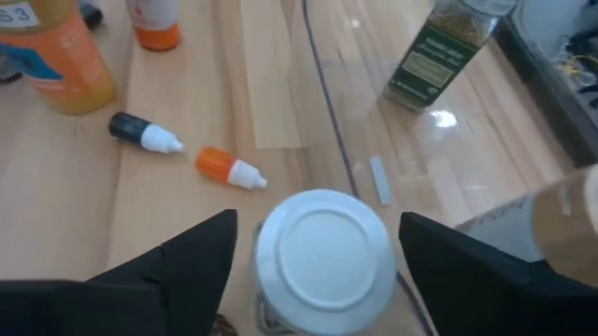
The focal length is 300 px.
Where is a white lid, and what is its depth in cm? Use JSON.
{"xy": [322, 245], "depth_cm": 9.4}
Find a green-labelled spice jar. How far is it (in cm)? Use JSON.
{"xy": [439, 51], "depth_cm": 21.6}
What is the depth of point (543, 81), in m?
0.30
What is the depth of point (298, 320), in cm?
8.4
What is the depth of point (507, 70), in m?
0.33
